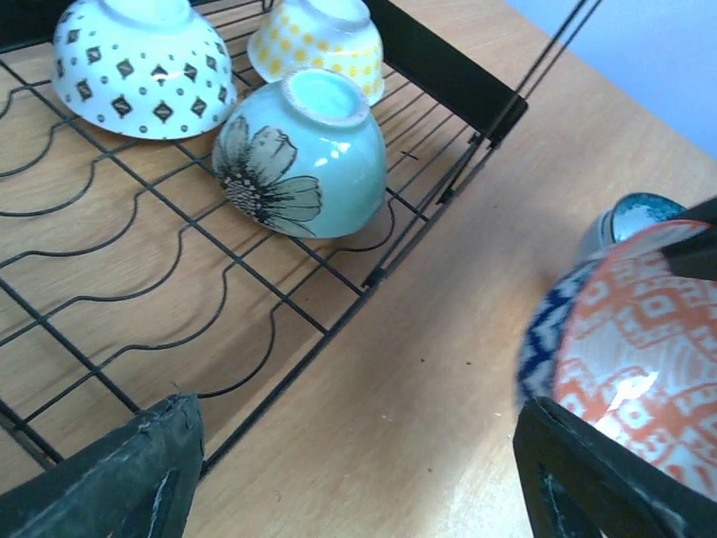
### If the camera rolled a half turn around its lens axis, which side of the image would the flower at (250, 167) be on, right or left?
right

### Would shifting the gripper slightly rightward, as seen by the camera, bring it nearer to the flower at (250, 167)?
no

